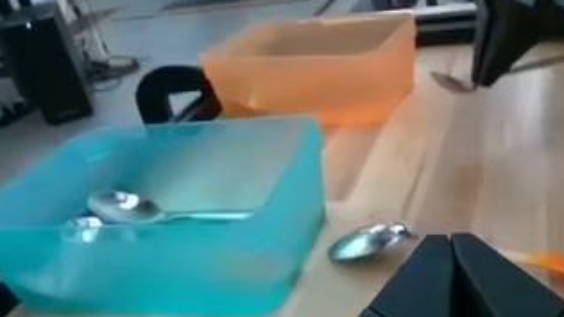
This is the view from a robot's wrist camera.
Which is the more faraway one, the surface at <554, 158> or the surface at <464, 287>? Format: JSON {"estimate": "surface at <554, 158>"}
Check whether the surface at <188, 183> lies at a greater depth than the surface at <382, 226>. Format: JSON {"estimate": true}
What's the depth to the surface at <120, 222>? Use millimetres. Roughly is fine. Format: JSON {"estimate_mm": 420}
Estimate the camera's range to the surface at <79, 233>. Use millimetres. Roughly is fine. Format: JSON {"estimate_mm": 325}
